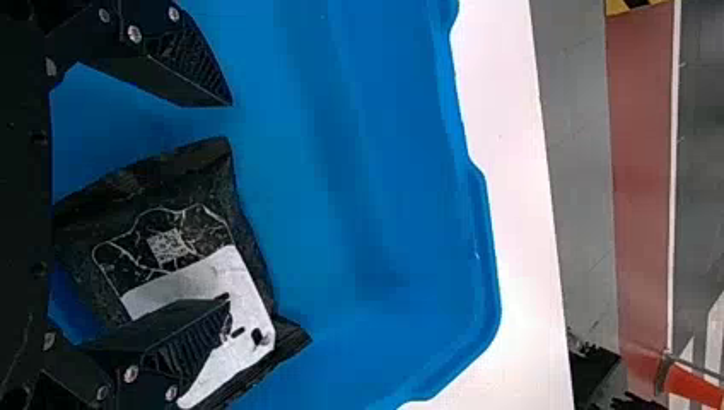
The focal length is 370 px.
- Is the packet @ x=163, y=231 more than 0.07 meters from where the picture was taken? Answer yes or no.
- yes
- Depth comparison between the point at x=542, y=185 and the point at x=600, y=241: which is farther? Reply in plain English.
- The point at x=600, y=241 sits farther back.
- The point at x=682, y=356 to the packet @ x=163, y=231, how far? Reply in plain English.
- I get 4.59 meters.
